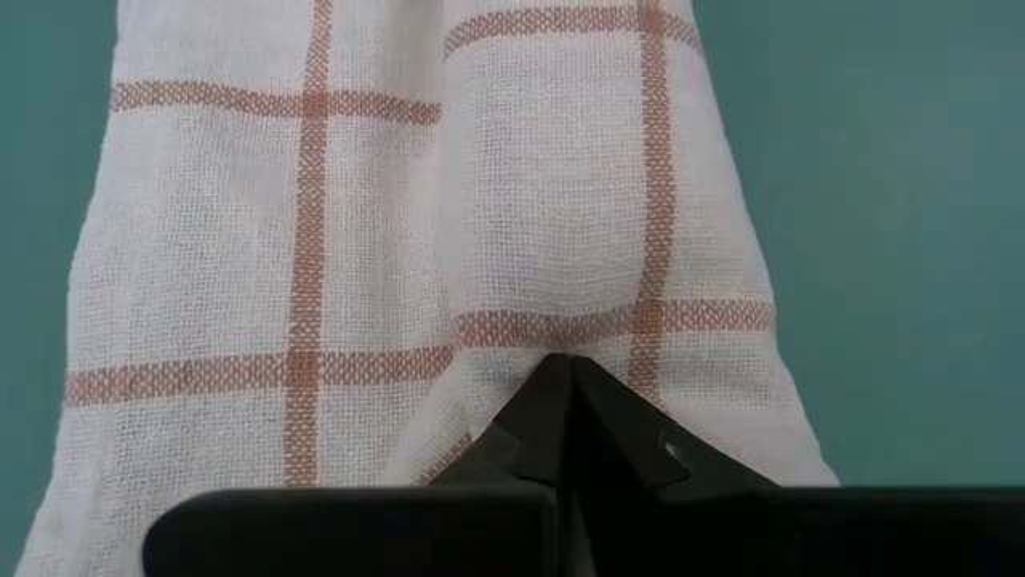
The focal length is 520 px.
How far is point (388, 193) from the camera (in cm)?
12.1
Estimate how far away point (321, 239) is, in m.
0.117
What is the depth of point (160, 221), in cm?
11.3
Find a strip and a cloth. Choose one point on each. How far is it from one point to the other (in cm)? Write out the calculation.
Strip: at (660, 207), depth ~ 10.8 cm
Cloth: at (418, 199), depth ~ 12.4 cm
Difference across the image ~ 5.4 cm
Depth difference = 12.4 - 10.8 = 1.6 cm
Distance = sqrt(difference across the image**2 + depth difference**2) = sqrt(5.4**2 + 1.6**2) = 5.6 cm
